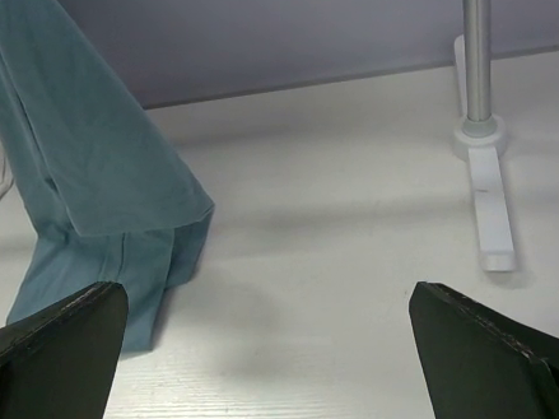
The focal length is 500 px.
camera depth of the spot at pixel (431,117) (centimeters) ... 63
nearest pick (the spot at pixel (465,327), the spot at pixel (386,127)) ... spot at pixel (465,327)
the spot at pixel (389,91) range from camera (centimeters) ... 68
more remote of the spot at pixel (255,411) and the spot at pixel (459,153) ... spot at pixel (459,153)
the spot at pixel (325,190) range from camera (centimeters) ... 59
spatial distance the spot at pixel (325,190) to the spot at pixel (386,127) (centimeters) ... 12
